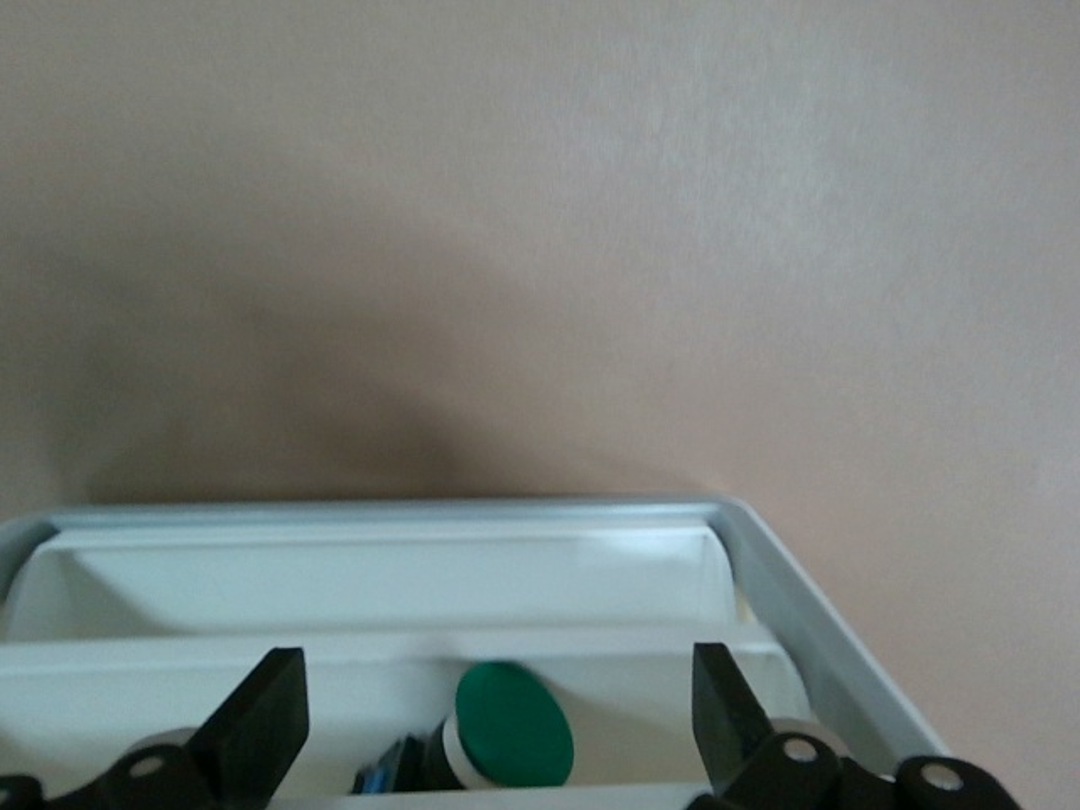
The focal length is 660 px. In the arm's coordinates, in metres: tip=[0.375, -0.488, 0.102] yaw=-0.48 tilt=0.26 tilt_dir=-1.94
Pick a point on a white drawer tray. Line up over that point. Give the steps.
White drawer tray: pixel (336, 675)
Going straight down, the gripper lands at: (511, 477)
Gap right in the picture ≈ -0.048 m
Gap up in the picture ≈ -0.017 m
Picture right, in the arm's axes = (cos(yaw), sin(yaw)) = (cos(-0.48), sin(-0.48)) = (0.887, -0.462)
Picture up, in the arm's axes = (-sin(yaw), cos(yaw)) = (0.462, 0.887)
Move = gap right × picture right + gap up × picture up = -0.048 × (0.887, -0.462) + (-0.017) × (0.462, 0.887) = (-0.050, 0.007) m
New position = tip + move = (0.375, -0.488) + (-0.050, 0.007) = (0.325, -0.481) m
Length of the move = √((-0.050)² + 0.007²) = 0.050 m
Lined up to begin with (within 0.02 m)? 0.050 ≥ 0.02, so no
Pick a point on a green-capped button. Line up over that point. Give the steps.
Green-capped button: pixel (515, 728)
Going straight down, the gripper lands at: (511, 477)
Gap right in the picture ≈ 0.002 m
Gap up in the picture ≈ -0.024 m
Picture right, in the arm's axes = (cos(yaw), sin(yaw)) = (cos(-0.48), sin(-0.48)) = (0.887, -0.462)
Picture up, in the arm's axes = (-sin(yaw), cos(yaw)) = (0.462, 0.887)
Move = gap right × picture right + gap up × picture up = 0.002 × (0.887, -0.462) + (-0.024) × (0.462, 0.887) = (-0.009, -0.022) m
New position = tip + move = (0.375, -0.488) + (-0.009, -0.022) = (0.366, -0.510) m
Length of the move = √((-0.009)² + (-0.022)²) = 0.024 m
Lined up to begin with (within 0.02 m)? 0.024 ≥ 0.02, so no
